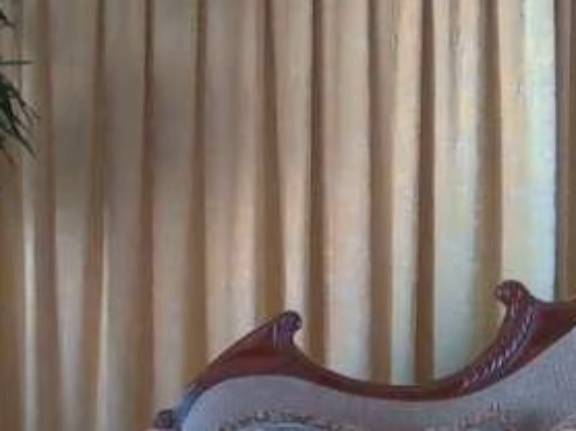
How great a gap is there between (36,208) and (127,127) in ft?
1.324

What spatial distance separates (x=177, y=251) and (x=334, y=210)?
1.721 feet

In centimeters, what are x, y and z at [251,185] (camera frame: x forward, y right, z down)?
(265.2, -12.1, -9.4)

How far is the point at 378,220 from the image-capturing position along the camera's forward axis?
2.656 metres

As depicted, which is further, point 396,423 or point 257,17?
point 257,17

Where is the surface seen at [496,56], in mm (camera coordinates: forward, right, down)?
(2674, 639, -489)

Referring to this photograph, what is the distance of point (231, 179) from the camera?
8.713 ft

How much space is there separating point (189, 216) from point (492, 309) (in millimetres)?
993

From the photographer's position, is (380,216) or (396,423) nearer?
(396,423)

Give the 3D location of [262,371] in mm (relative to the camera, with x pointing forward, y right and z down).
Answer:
(2059, -67, 398)

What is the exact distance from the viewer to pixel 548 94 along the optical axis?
2629 millimetres

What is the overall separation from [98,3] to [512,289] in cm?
157.3

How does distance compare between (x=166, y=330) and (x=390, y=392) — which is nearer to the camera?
(x=390, y=392)

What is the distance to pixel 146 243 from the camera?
2652 mm

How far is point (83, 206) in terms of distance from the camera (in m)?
2.646

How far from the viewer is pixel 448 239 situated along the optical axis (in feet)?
8.651

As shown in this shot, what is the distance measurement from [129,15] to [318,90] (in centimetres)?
65.9

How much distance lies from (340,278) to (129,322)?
704mm

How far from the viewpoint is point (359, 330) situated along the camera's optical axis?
8.584 feet

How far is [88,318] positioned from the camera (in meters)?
2.644

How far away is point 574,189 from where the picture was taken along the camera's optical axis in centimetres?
268.7
